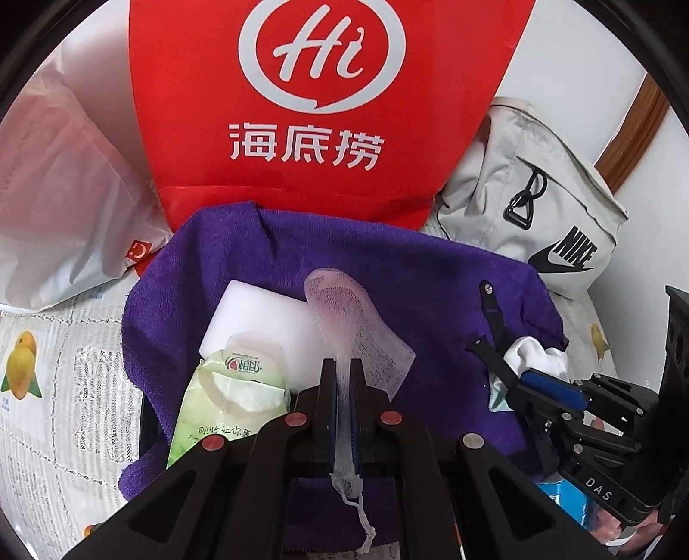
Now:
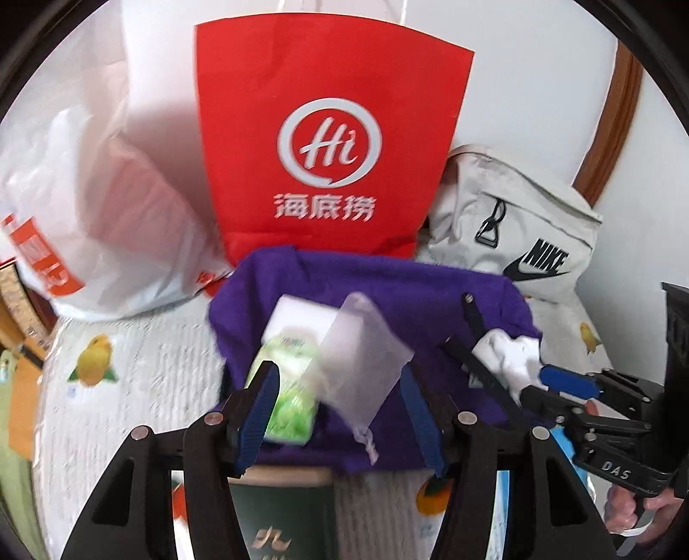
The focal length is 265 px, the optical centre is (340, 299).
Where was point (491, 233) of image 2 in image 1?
[524, 210]
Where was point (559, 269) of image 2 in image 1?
[585, 265]
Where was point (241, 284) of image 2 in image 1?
[175, 261]
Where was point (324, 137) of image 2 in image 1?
[314, 34]
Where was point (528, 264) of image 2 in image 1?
[557, 254]
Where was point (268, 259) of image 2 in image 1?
[217, 223]
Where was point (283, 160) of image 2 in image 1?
[246, 66]
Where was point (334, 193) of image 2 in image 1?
[321, 123]
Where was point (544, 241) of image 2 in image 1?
[578, 230]
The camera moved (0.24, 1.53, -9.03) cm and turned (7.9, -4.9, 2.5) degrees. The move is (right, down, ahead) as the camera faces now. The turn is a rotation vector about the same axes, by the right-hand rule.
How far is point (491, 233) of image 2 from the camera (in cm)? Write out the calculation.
In image 1: (524, 210)
Lens distortion: too large to triangulate
Depth ≈ 28.8 cm
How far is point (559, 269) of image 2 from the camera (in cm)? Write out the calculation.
In image 1: (585, 265)
Lens distortion: too large to triangulate
Depth ≈ 29.9 cm
